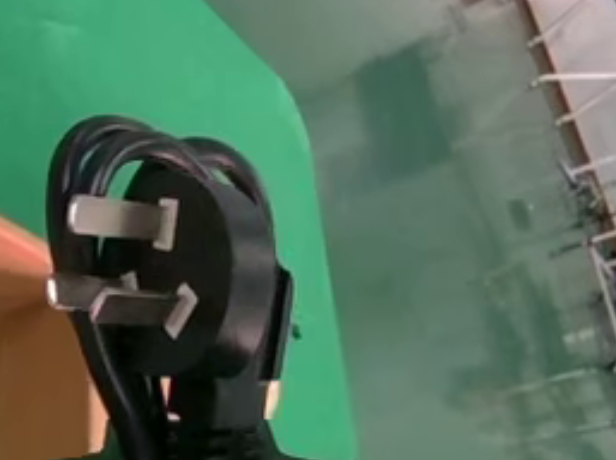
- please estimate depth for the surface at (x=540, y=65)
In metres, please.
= 6.57
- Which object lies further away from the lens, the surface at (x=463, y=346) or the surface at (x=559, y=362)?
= surface at (x=559, y=362)
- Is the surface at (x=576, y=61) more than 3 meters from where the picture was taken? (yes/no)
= yes
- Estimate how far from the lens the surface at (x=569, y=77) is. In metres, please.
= 6.13
